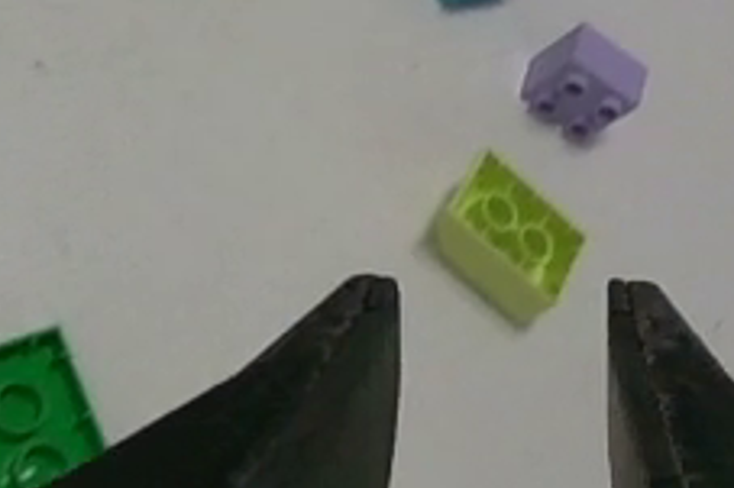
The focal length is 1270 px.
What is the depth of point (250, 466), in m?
0.088
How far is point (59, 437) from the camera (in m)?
0.307
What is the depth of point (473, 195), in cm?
41.1
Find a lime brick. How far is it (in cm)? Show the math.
Pixel: (509, 237)
Endpoints: (451, 193), (561, 288)
Size in pixels = √((561 - 451)² + (288 - 193)²) = 145 px
Actual size ≈ 4.8 cm
Distance from the camera = focal length × actual size / size in pixels = 1270 × 4.8 / 145 = 42.0 cm
